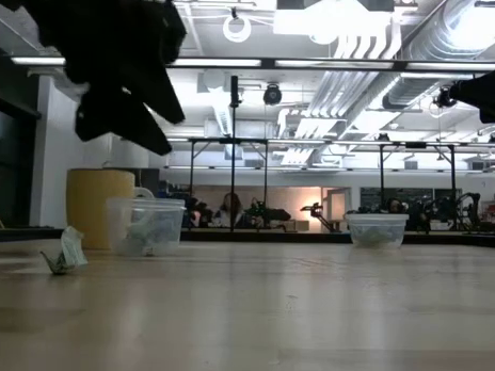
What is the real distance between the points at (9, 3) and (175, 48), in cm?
15.3
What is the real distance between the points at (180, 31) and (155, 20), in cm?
7.7
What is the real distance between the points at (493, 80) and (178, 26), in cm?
30.7
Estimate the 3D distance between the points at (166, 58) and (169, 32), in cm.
3.2
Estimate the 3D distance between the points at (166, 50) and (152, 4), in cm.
7.8
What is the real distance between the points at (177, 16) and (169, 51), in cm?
3.5
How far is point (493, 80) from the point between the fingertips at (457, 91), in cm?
3.2
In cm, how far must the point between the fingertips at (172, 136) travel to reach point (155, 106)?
3.3
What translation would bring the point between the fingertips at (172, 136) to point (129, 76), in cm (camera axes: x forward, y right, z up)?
-3.9, -2.2, 3.7
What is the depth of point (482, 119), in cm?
44.4
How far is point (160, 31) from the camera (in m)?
0.267
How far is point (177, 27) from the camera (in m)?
0.321
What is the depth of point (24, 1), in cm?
28.7
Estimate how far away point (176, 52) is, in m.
0.347
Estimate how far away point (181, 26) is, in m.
0.318
